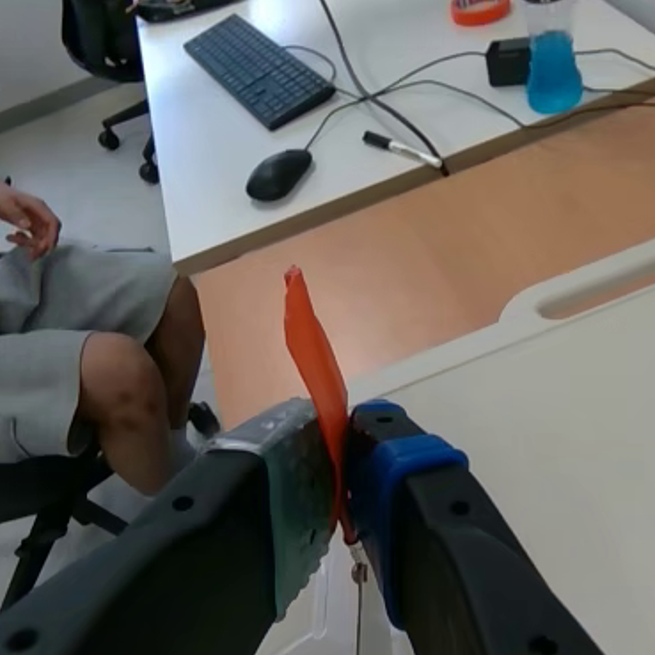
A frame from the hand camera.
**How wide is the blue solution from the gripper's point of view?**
0.059m

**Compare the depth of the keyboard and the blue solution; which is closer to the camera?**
the blue solution

